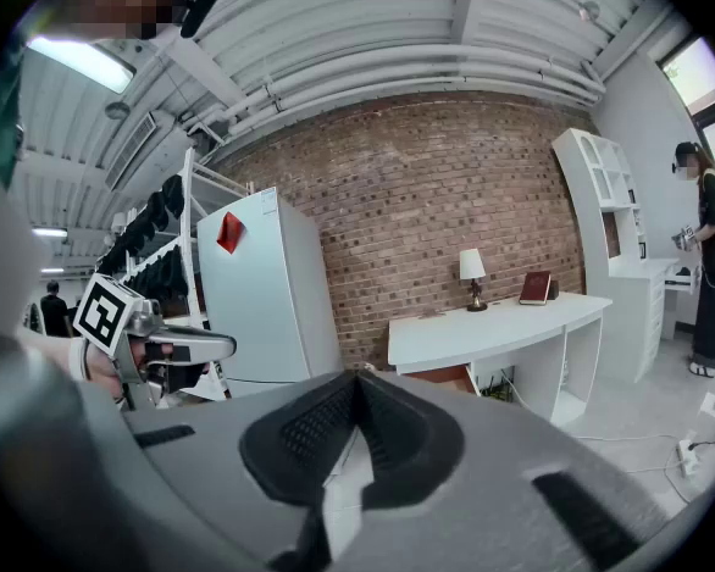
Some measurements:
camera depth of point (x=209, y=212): 1117 mm
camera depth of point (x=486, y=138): 1007 mm
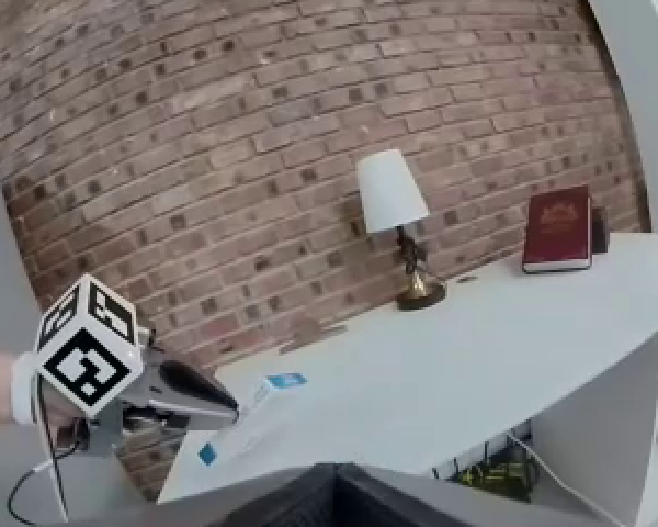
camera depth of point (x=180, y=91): 799 mm
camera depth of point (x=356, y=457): 352 mm
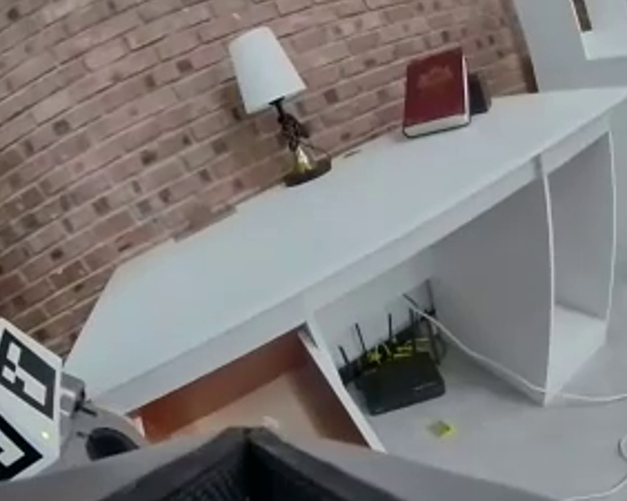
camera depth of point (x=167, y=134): 799 mm
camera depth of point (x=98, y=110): 711 mm
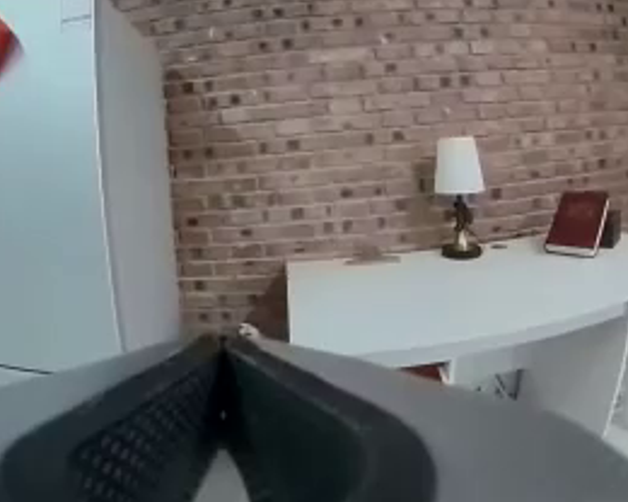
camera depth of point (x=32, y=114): 516 mm
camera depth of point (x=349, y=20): 1098 mm
